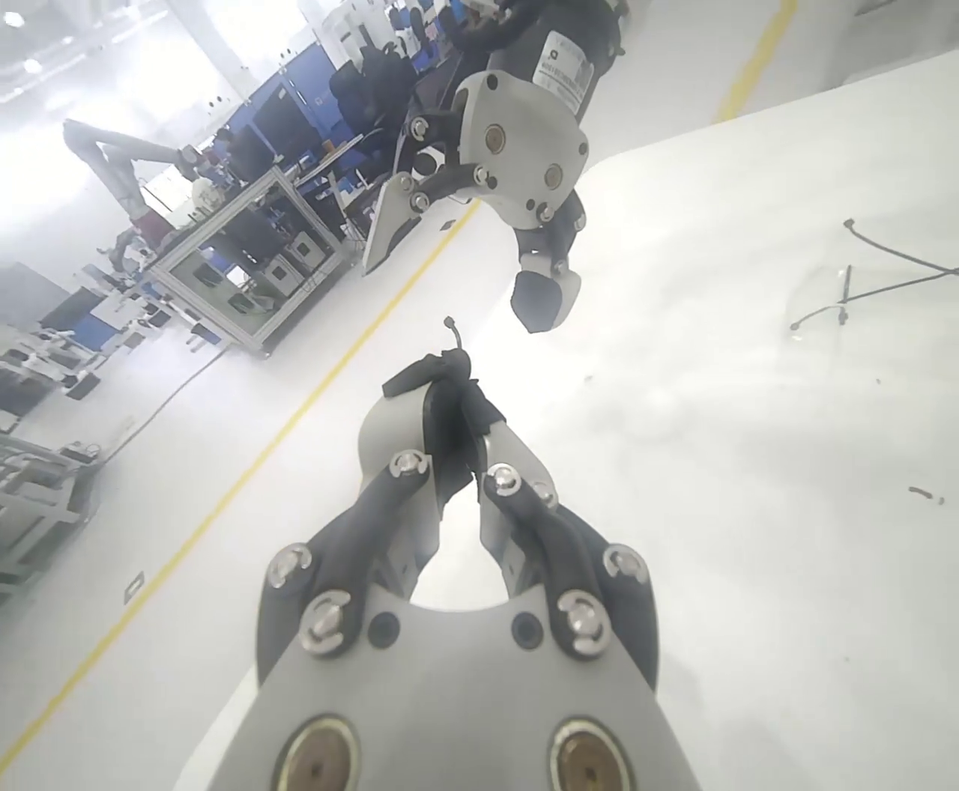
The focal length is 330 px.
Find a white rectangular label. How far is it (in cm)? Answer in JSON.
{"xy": [564, 70], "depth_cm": 15.5}
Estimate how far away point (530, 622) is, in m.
0.061
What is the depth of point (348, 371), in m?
2.048
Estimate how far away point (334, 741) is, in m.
0.048
